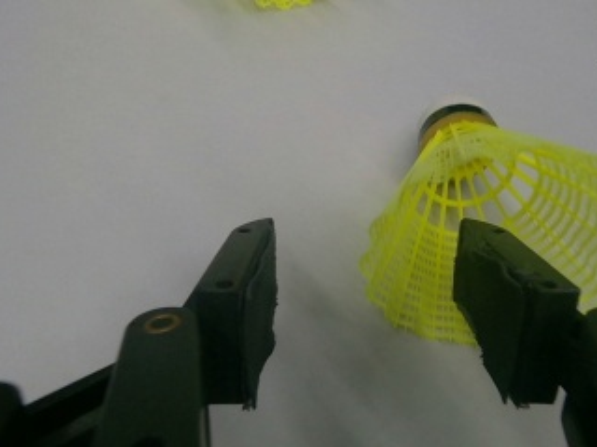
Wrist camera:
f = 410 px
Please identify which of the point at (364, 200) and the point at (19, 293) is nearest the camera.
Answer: point at (19, 293)
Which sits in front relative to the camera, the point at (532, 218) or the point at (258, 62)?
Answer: point at (532, 218)
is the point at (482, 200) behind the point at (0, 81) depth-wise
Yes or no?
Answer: no
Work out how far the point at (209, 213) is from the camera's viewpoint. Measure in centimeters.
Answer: 13.1
